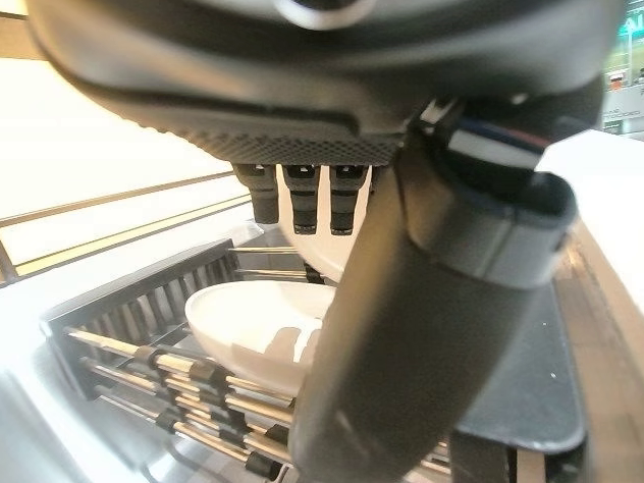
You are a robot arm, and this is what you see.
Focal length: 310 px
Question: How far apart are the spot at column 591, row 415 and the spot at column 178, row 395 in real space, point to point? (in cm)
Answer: 21.8 centimeters.

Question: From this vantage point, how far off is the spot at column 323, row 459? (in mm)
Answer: 74 millimeters.

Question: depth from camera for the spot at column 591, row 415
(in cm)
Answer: 7.1 centimeters.

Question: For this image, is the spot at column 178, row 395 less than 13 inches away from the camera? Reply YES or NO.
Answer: YES.

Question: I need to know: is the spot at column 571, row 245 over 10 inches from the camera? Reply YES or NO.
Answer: NO.

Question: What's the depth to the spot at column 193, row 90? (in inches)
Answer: 2.1 inches.

